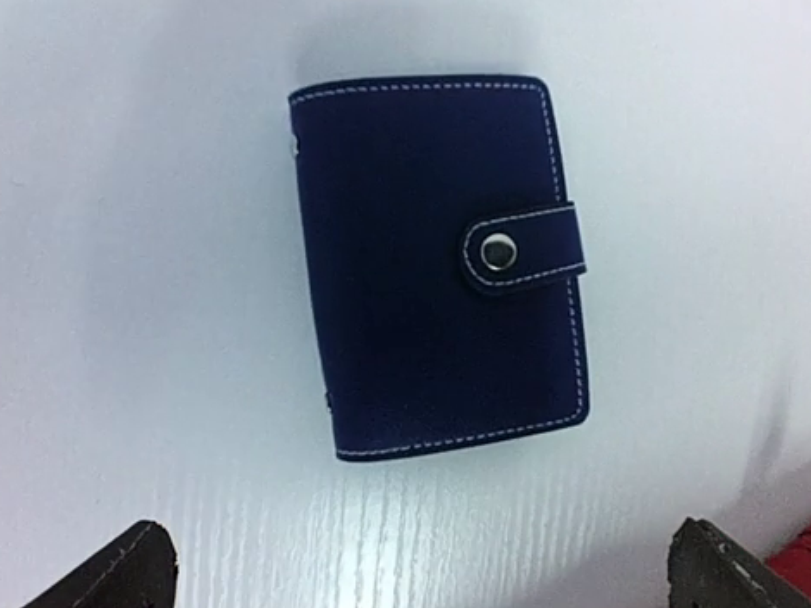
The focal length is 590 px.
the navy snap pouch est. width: 79 mm
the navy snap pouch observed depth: 164 mm
